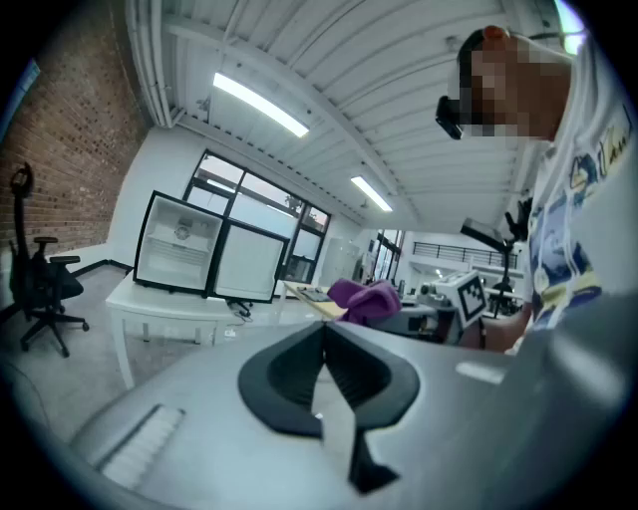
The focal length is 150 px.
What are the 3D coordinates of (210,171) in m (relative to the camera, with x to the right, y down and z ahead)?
(-2.028, -1.450, 2.240)

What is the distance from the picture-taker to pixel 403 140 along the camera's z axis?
1.43m

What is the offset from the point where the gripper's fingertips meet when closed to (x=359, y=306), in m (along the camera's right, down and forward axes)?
(0.044, 0.023, 0.082)

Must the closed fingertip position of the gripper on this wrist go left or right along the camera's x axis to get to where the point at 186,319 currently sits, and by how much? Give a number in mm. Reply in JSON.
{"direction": "left", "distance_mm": 544}

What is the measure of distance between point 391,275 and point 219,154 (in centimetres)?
487.7

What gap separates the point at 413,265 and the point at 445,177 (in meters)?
2.51

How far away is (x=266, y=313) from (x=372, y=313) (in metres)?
2.50

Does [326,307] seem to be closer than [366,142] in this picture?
Yes

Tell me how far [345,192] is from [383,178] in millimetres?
1318

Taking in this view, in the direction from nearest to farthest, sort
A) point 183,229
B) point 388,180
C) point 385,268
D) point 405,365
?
point 405,365 < point 183,229 < point 388,180 < point 385,268

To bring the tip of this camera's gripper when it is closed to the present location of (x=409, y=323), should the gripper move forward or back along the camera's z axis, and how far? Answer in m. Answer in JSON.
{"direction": "forward", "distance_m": 0.064}

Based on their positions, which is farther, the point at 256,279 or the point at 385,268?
the point at 385,268

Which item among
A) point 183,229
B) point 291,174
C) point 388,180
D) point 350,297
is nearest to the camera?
point 350,297

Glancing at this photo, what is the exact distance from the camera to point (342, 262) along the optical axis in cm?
375.5

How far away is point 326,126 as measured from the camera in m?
1.59

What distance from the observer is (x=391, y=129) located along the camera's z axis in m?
1.35

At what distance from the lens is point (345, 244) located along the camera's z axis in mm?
3737

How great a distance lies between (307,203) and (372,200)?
157.1 cm

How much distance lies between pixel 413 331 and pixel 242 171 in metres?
3.39

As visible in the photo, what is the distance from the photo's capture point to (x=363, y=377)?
66 mm

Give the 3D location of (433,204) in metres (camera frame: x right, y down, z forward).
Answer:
(2.177, -0.875, 2.445)

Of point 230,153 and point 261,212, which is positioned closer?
point 230,153

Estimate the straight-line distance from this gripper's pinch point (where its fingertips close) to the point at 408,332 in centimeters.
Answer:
14.3

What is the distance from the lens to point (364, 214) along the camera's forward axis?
4.21 meters

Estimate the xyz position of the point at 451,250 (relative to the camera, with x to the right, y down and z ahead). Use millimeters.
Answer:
(3206, 17, 3010)

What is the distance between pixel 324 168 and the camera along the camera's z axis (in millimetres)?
2595

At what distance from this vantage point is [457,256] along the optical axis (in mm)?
2897
